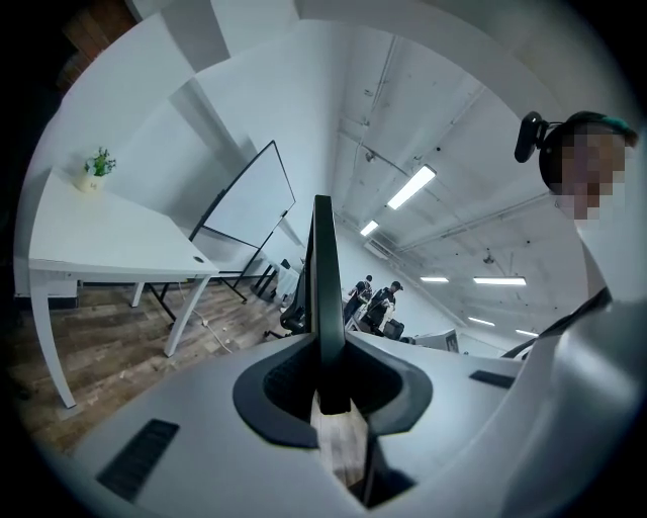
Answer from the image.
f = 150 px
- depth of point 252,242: 183 centimeters
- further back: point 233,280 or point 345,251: point 345,251
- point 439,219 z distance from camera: 276 centimeters
